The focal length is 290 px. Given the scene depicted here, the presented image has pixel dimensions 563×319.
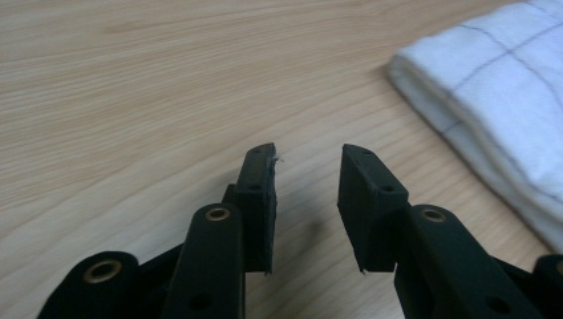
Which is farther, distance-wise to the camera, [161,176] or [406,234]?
[161,176]

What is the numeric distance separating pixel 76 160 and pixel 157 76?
0.185ft

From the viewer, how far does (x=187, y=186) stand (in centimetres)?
11.9

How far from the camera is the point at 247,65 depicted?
0.160 metres

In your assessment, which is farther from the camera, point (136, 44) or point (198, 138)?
point (136, 44)

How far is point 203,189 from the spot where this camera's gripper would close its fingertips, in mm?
44

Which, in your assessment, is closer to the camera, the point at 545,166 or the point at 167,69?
the point at 545,166

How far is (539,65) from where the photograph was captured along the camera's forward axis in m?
0.140

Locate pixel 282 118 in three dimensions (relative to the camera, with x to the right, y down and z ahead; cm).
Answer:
(0.0, -2.0, 14.3)

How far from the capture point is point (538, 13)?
15.6 cm

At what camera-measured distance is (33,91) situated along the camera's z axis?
136 mm

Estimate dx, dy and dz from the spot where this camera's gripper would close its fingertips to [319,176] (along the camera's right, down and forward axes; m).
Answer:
(0.007, 0.005, 0.016)

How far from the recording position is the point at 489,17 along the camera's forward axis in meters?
0.156

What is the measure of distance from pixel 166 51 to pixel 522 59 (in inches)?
7.23

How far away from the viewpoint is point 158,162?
4.85 inches

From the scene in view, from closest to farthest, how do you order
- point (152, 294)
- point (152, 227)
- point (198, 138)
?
point (152, 294) → point (152, 227) → point (198, 138)

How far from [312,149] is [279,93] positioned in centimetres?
3.7

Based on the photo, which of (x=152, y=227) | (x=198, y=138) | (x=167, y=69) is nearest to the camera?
(x=152, y=227)

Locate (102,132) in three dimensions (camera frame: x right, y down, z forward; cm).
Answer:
(-8.0, -1.2, 12.8)

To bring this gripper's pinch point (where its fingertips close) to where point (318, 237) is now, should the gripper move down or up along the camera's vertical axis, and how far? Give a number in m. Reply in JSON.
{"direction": "down", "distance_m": 0.029}

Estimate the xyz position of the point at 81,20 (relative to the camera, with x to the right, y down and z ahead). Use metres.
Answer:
(-0.116, -0.081, 0.166)

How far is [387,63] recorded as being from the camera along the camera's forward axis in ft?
0.570

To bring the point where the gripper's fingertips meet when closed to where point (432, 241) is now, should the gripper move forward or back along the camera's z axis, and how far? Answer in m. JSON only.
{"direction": "back", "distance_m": 0.051}

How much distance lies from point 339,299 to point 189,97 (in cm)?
11.3

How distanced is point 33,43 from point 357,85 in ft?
0.576

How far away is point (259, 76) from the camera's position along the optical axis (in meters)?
0.156

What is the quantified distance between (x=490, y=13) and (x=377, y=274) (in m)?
0.157
